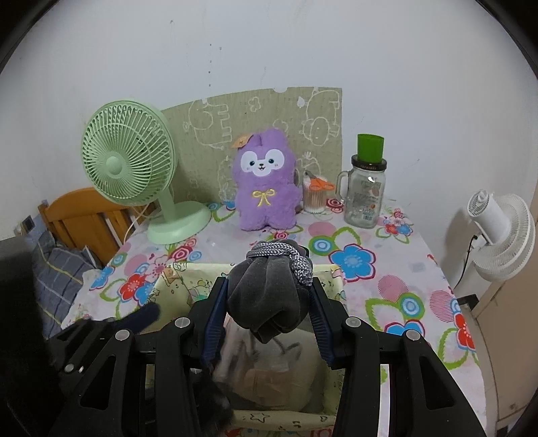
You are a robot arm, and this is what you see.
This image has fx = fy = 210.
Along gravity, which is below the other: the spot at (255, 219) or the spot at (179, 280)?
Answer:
spot at (255, 219)
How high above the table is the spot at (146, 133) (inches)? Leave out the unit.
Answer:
10
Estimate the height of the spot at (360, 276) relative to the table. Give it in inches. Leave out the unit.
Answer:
0
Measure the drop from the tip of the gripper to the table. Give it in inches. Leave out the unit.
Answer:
6
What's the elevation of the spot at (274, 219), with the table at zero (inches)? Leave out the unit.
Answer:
1
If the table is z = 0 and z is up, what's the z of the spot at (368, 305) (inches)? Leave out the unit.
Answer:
0
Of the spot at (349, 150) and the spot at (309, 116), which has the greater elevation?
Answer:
spot at (309, 116)
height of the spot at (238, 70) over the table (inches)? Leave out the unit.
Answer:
13
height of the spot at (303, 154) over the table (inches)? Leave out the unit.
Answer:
5
